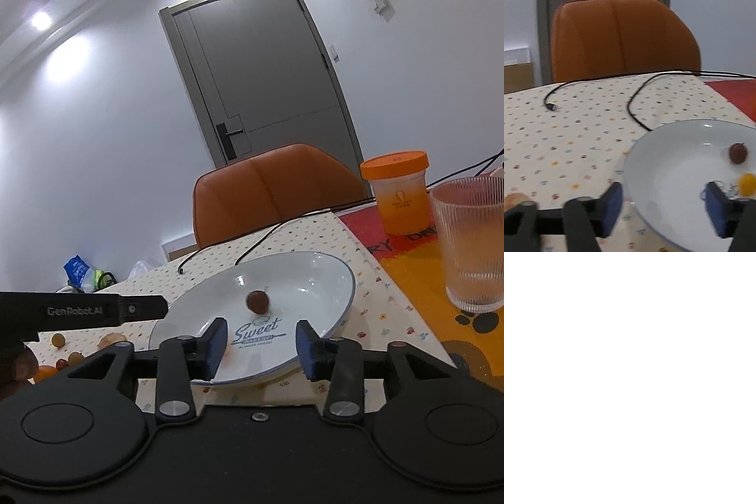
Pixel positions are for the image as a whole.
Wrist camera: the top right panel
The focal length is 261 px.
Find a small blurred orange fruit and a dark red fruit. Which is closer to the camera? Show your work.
Small blurred orange fruit: at (748, 183), depth ≈ 26.6 cm
Dark red fruit: at (738, 152), depth ≈ 30.9 cm
Compare the depths: 26.6 < 30.9
Closer: small blurred orange fruit
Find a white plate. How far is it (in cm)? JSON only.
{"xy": [668, 165], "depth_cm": 29.9}
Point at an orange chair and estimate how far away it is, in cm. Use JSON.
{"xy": [623, 40], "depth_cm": 70.0}
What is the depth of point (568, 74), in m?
0.528
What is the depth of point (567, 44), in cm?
53.5
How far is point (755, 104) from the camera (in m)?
0.488
